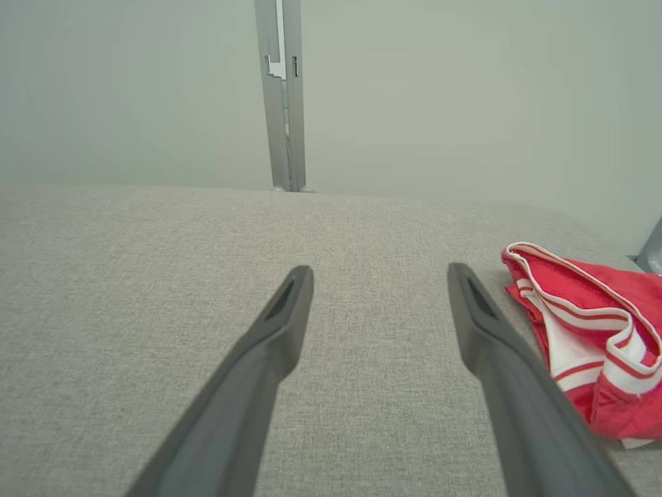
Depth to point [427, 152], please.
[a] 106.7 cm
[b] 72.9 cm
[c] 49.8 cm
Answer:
[b] 72.9 cm
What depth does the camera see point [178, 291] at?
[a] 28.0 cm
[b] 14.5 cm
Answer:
[a] 28.0 cm
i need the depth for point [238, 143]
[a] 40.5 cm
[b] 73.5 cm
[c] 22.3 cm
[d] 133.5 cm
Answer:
[b] 73.5 cm
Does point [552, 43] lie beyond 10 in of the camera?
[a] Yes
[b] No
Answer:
[a] Yes
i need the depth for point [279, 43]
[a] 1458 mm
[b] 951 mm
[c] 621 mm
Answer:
[c] 621 mm
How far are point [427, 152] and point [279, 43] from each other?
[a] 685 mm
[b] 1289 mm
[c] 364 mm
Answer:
[c] 364 mm
